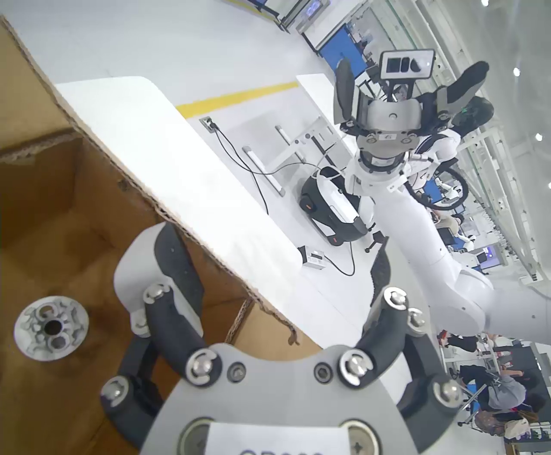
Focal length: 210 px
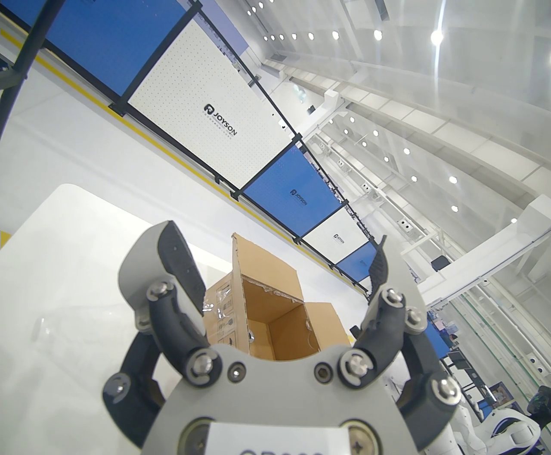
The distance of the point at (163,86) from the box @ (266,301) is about 7 ft.
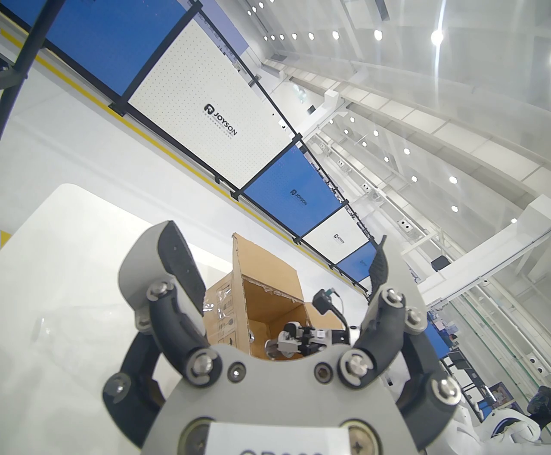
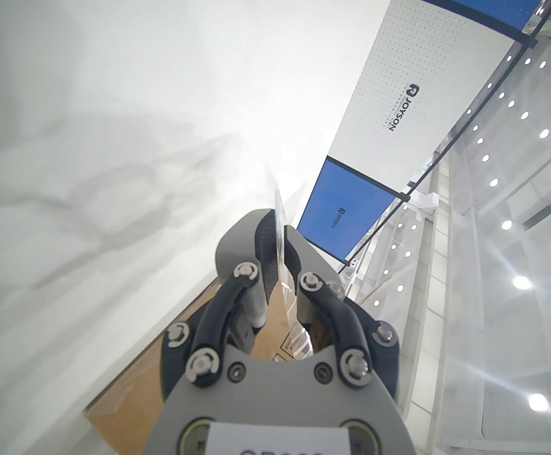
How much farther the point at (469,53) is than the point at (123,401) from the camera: 4 ft.
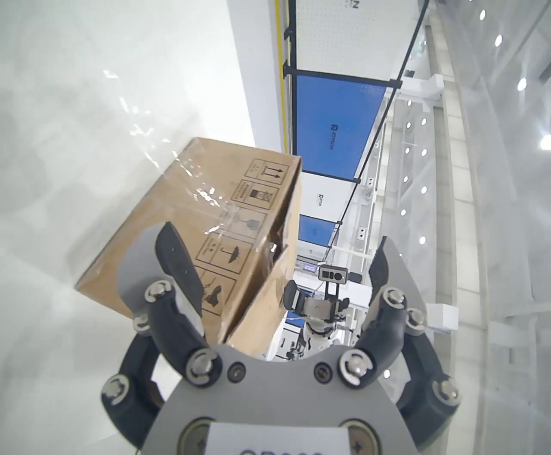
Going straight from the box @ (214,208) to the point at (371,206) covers 23 ft.
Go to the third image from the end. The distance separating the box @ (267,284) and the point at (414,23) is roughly 21 ft.
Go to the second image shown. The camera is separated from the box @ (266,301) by 2 ft.
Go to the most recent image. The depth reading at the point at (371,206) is 21 ft.
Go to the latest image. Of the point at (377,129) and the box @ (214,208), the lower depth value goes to the box @ (214,208).
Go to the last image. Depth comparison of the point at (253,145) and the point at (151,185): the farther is the point at (253,145).
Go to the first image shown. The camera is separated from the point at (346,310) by 6 ft.
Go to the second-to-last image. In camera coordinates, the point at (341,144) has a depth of 7 ft.
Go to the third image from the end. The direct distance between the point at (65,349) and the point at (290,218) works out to 10 ft.
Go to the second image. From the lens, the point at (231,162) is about 8 ft away.
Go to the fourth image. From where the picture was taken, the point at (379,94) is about 6 ft away.
